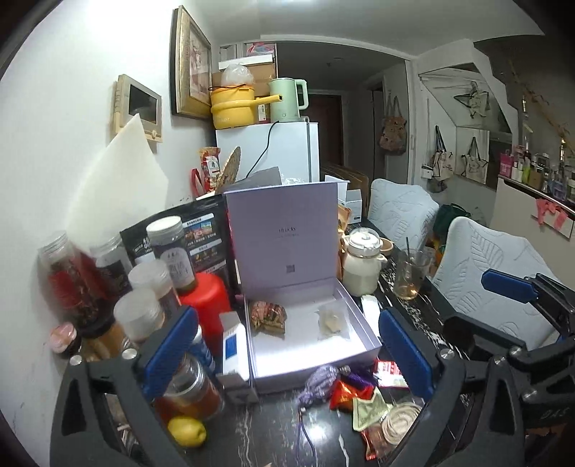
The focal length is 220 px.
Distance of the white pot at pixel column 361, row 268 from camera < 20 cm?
No
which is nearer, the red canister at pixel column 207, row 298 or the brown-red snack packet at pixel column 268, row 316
red canister
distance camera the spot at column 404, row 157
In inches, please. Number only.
75
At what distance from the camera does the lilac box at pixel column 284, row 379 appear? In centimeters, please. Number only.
30
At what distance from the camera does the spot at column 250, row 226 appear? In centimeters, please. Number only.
43
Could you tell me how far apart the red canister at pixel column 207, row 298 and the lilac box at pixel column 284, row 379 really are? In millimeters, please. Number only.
180
